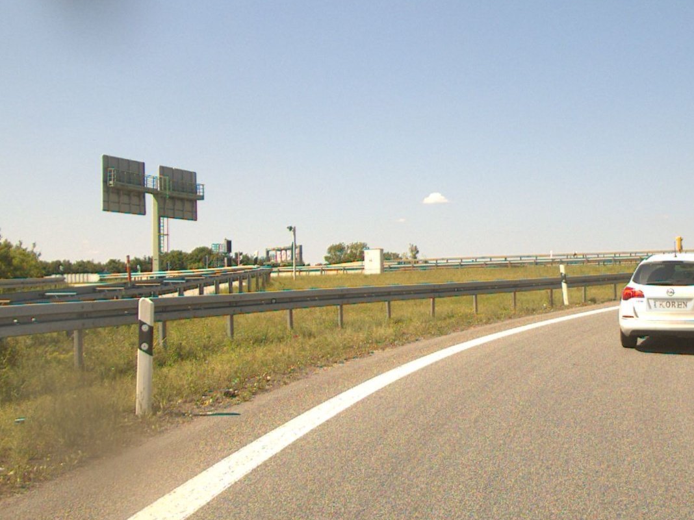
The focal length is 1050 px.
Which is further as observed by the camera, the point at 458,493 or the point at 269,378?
the point at 269,378

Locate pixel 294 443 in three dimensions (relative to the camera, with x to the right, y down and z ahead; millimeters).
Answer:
(-413, 1414, 8585)

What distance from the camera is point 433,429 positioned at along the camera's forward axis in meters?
9.25

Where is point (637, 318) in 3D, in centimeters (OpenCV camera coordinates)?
(435, 84, 1540)

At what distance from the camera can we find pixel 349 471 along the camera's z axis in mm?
7508

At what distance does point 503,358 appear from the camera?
15129mm

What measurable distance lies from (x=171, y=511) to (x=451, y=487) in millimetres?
1830

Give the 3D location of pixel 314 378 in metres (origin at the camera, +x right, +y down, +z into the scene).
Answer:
(-0.38, 1.36, 12.82)

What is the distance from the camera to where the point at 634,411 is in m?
10.4

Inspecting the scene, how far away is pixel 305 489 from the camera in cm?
699

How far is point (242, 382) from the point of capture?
11761 mm

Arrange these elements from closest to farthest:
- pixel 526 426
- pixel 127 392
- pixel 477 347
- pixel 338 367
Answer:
pixel 526 426
pixel 127 392
pixel 338 367
pixel 477 347

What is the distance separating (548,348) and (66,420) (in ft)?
31.6

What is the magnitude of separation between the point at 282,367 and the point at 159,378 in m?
1.81

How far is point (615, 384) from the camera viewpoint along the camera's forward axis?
1224cm

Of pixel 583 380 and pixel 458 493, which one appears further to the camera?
pixel 583 380

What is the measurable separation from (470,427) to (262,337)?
791 cm

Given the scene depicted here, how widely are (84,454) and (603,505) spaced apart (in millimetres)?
3714

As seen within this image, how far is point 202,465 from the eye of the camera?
25.1 ft

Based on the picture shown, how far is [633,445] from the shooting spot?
27.8 ft

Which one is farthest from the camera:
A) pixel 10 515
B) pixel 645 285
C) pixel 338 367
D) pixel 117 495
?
pixel 645 285

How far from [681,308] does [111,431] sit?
9431 mm

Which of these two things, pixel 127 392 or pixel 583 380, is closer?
pixel 127 392
